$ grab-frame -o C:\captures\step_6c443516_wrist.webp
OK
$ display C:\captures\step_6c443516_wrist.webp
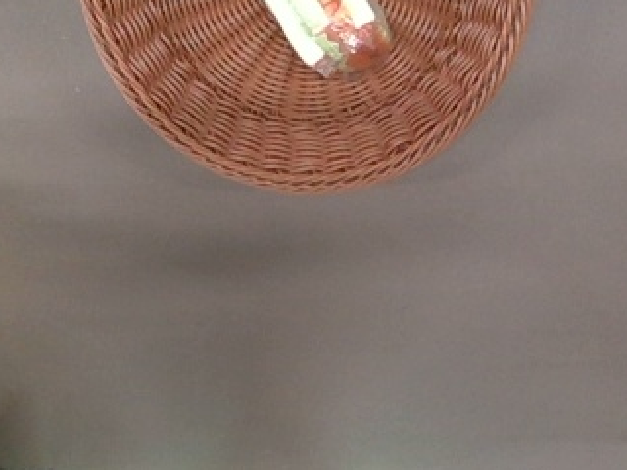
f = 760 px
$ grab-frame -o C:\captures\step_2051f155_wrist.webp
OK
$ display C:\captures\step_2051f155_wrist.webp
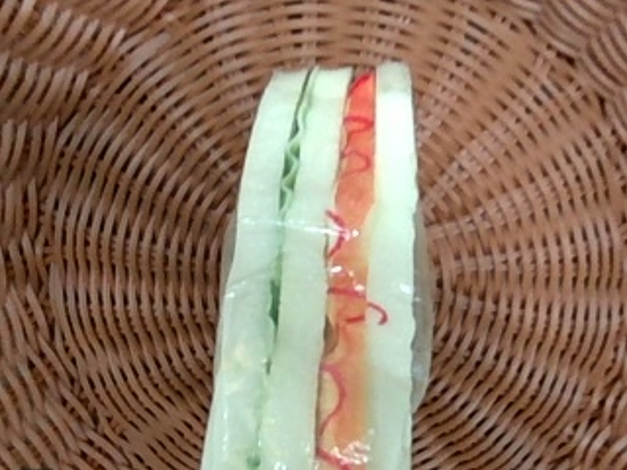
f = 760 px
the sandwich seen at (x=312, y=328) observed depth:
19.1cm
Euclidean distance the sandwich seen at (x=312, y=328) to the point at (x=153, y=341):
11.2cm
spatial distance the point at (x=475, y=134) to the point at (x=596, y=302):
7.5cm
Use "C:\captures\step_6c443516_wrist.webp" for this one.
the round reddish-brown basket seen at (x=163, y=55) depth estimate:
53.9cm
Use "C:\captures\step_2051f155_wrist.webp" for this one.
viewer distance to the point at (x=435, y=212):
26.3cm
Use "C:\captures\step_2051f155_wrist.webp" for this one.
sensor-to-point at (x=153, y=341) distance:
28.6cm
